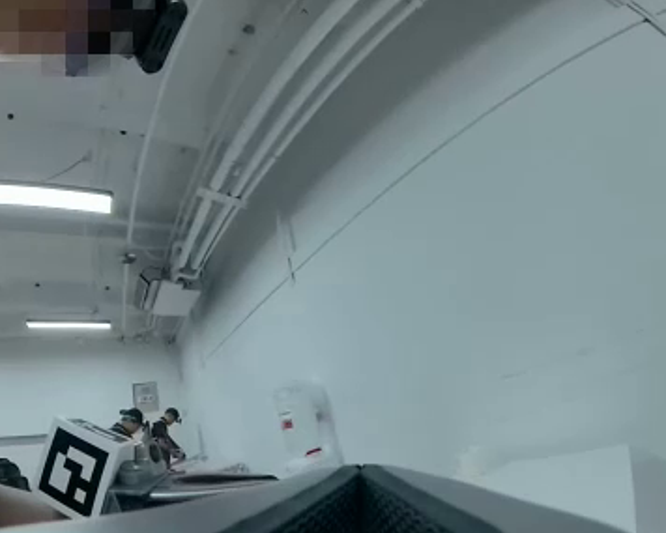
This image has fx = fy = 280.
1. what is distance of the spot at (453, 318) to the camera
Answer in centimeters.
approximately 106 cm
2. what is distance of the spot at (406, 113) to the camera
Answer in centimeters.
approximately 141 cm
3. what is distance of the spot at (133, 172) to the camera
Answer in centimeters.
approximately 231 cm
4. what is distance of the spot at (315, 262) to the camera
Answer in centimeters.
approximately 179 cm
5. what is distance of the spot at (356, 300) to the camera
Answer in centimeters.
approximately 148 cm
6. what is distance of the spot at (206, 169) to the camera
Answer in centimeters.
approximately 210 cm
